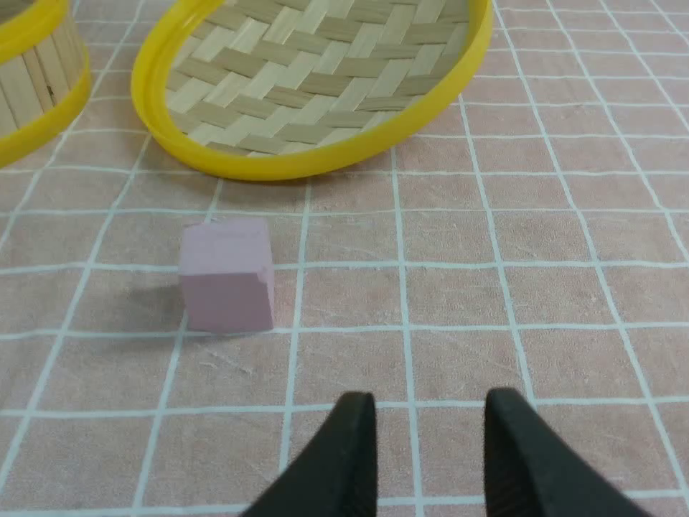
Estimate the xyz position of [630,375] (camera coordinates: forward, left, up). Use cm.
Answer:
(25.1, -11.4, -4.7)

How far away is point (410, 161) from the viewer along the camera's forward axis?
0.370 metres

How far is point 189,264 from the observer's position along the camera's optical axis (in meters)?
0.263

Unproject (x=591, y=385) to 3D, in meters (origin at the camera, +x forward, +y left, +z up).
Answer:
(0.248, -0.097, -0.050)

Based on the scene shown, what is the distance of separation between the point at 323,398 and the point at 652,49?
373 mm

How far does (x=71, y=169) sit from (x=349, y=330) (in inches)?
7.73

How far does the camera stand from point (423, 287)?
294 millimetres

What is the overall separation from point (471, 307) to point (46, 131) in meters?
0.268

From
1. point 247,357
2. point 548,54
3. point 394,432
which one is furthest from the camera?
point 548,54

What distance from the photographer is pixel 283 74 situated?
0.417 metres

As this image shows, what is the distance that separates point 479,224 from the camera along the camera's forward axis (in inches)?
12.80

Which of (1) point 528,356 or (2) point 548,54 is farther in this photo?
(2) point 548,54

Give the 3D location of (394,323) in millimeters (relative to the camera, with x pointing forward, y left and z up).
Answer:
(279, -21, -28)

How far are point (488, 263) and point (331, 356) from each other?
3.55 inches

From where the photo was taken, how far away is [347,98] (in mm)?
382

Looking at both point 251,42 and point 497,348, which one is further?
point 251,42

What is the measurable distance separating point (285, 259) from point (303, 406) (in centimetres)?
8.4

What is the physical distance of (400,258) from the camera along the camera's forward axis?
309 mm

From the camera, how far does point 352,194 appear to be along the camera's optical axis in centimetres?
34.8

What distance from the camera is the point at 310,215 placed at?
33.7cm

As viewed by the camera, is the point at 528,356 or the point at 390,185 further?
the point at 390,185

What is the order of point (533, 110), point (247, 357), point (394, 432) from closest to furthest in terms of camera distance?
point (394, 432), point (247, 357), point (533, 110)

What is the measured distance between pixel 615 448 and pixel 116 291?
219mm
